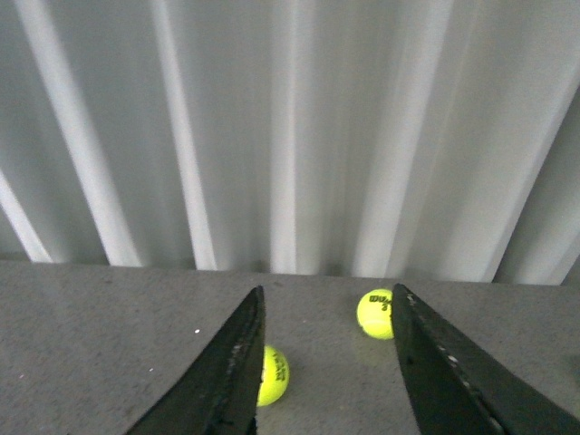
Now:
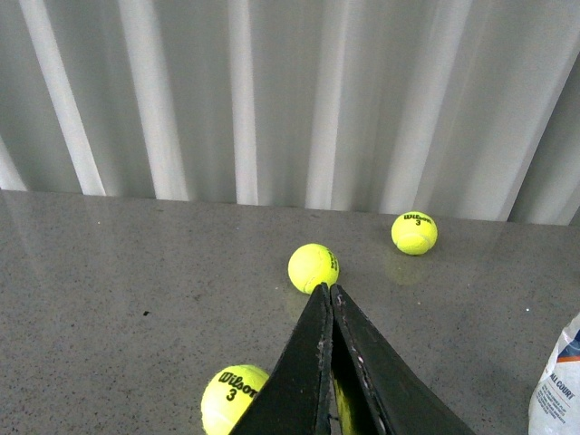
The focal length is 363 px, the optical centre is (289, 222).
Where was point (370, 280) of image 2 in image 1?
[328, 377]
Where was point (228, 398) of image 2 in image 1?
out of view
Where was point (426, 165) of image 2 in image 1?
[398, 230]
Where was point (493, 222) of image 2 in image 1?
[476, 284]
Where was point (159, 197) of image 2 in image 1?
[110, 262]
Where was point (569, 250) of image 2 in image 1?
[559, 322]
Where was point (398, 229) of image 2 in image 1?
[363, 313]
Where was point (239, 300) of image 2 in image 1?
hidden
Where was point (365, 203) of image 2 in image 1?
[335, 266]
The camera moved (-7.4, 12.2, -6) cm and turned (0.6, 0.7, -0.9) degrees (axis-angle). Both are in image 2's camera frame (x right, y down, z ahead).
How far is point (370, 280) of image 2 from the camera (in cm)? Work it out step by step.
Same point in image 1: (328, 377)
Lens distortion: small
Corrected for the turn = (328, 377) rotated by (-0.6, -0.7, 0.9) degrees = (321, 382)
Parallax in y = 382 - 280 = 102 px
Pixels from centre = 382 - 222 = 160 px
Depth = (focal length × move down - pixels from centre × move ahead) / parallax = (363 × 12.2 - 160 × (-6)) / 102 = (4428.6 - (-960)) / 102 = 5388.6 / 102 = 52.8 cm
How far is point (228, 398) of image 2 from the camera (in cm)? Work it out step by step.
Same point in image 1: out of view, so can't triangulate
Depth ≈ 29.3 cm
